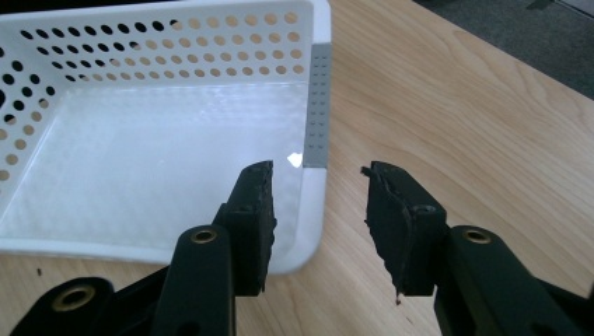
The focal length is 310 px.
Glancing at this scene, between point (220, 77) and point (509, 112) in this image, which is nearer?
point (509, 112)

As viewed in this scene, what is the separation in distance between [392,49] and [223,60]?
14.4 centimetres

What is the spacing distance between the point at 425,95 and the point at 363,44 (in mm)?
75

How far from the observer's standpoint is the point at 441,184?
0.668 feet

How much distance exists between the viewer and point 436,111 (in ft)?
0.752

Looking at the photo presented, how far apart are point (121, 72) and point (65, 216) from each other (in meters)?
0.129

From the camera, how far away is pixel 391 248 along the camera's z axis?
8.4cm

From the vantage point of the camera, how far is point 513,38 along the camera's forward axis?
97.9cm

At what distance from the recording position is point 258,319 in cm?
18.1

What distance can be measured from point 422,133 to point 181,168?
0.602 ft

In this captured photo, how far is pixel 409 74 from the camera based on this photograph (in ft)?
0.813

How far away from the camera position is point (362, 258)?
18.9 cm

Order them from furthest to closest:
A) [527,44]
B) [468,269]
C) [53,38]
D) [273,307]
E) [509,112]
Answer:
[527,44]
[53,38]
[509,112]
[273,307]
[468,269]

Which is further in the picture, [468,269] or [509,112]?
[509,112]

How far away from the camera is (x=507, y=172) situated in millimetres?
201

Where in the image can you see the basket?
(318, 119)

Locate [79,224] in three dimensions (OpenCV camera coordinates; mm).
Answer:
(-163, 43, 226)

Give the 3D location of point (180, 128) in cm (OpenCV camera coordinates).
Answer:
(-9.7, -3.3, 25.3)
